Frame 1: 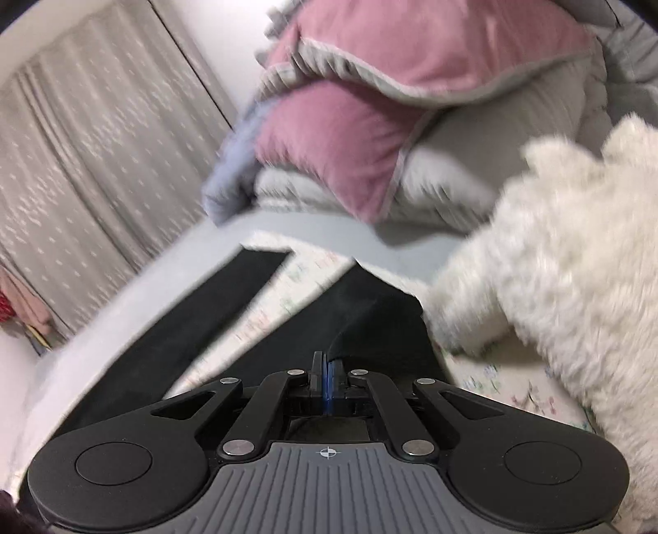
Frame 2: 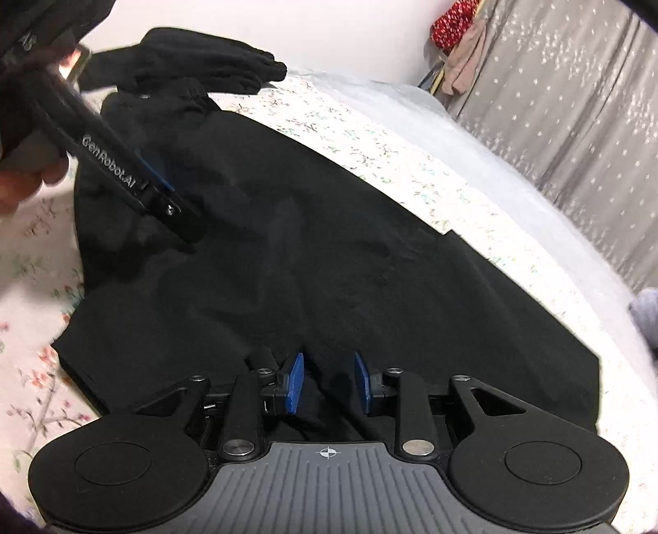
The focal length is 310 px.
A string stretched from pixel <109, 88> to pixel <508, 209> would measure 79 cm.
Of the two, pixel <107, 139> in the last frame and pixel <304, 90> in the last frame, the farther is pixel <304, 90> in the last frame.
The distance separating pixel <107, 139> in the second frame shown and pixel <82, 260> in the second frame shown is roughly 10 cm.
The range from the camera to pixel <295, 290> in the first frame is 38 cm.
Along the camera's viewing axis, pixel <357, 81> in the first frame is 30 cm out.
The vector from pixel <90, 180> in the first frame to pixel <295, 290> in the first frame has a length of 223 cm.
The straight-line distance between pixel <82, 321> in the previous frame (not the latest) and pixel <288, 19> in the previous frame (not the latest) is 247 cm.
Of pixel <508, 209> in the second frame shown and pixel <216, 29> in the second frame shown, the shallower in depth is pixel <508, 209> in the second frame shown.
